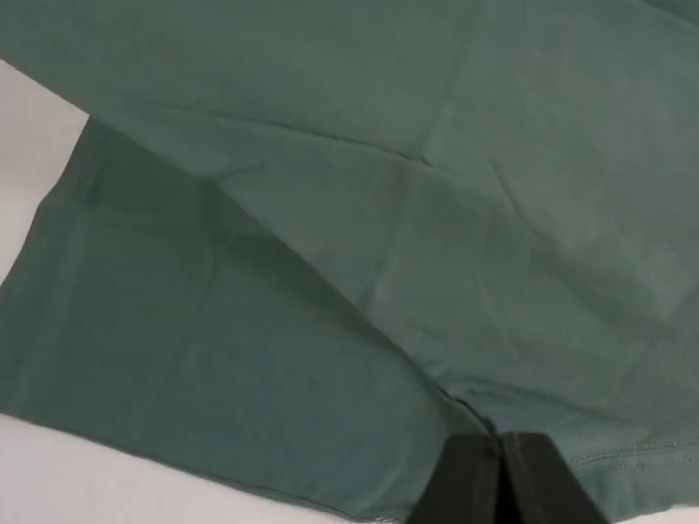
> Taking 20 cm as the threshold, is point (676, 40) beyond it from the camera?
yep
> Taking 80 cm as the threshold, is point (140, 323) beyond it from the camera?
nope
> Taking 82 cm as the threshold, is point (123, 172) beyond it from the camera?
nope
